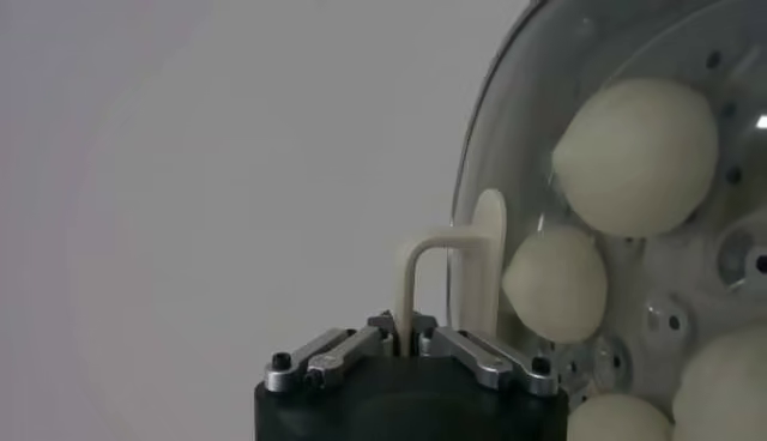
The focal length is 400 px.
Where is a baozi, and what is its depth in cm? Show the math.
Pixel: (635, 156)
Edge pixels: (575, 116), (704, 197)
Apparent size = √((704 − 575)² + (197 − 116)²) = 152 px
Physical size ≈ 7.2 cm
Depth = focal length × physical size / apparent size = 400 × 7.2 / 152 = 18.9 cm
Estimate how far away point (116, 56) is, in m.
0.40
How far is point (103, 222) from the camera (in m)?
0.42
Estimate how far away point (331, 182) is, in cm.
44.3
